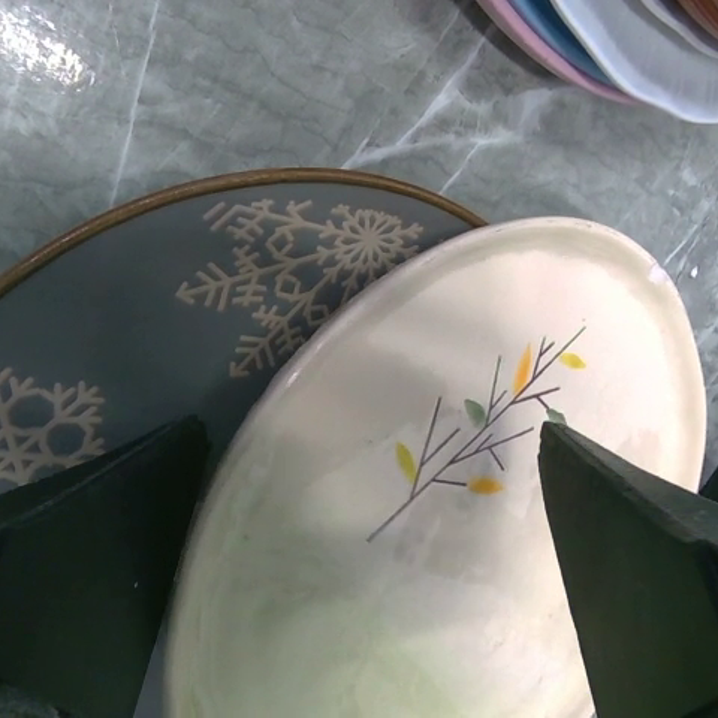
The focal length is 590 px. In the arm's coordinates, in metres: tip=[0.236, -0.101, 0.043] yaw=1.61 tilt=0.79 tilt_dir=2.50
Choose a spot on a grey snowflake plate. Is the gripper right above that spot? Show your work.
Grey snowflake plate: at (163, 313)
Where the gripper would land: (369, 432)
Offset right in the image ≈ -0.043 m
Offset up in the image ≈ 0.032 m
Image right, in the arm's axes = (cos(yaw), sin(yaw)) = (cos(1.61), sin(1.61)) = (-0.039, 0.999)
Image up, in the arm's axes = (-sin(yaw), cos(yaw)) = (-0.999, -0.039)
Move = offset right × image right + offset up × image up = -0.043 × (-0.039, 0.999) + 0.032 × (-0.999, -0.039) = (-0.030, -0.044) m
Goal = tip + move = (0.236, -0.101) + (-0.030, -0.044) = (0.206, -0.145) m
Distance to move = √((-0.030)² + (-0.044)²) = 0.053 m
Lined up (within 0.02 m)? 0.053 ≥ 0.02, so no
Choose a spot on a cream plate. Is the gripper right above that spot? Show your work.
Cream plate: at (370, 575)
Where the gripper would land: (369, 432)
Offset right in the image ≈ 0.000 m
Offset up in the image ≈ -0.044 m
Image right, in the arm's axes = (cos(yaw), sin(yaw)) = (cos(1.61), sin(1.61)) = (-0.039, 0.999)
Image up, in the arm's axes = (-sin(yaw), cos(yaw)) = (-0.999, -0.039)
Move = offset right × image right + offset up × image up = 0.000 × (-0.039, 0.999) + (-0.044) × (-0.999, -0.039) = (0.044, 0.002) m
Goal = tip + move = (0.236, -0.101) + (0.044, 0.002) = (0.280, -0.099) m
Distance to move = √(0.044² + 0.002²) = 0.044 m
Lined up (within 0.02 m)? 0.044 ≥ 0.02, so no
